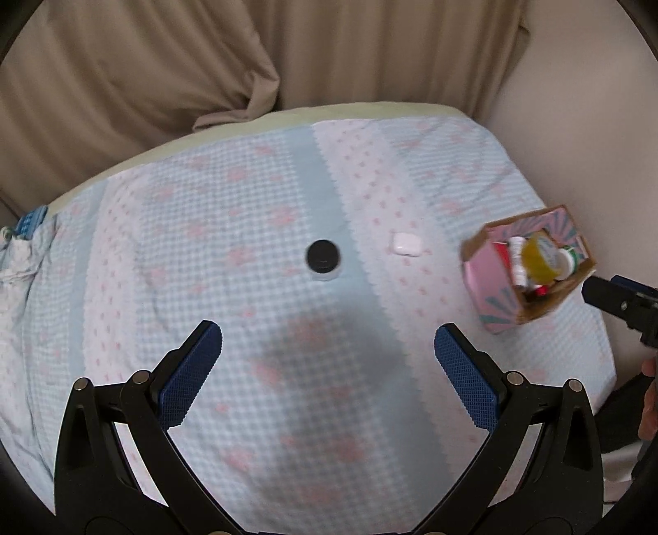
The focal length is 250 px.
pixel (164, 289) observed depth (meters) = 0.365
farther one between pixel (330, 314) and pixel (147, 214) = pixel (147, 214)
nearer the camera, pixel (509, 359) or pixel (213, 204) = pixel (509, 359)
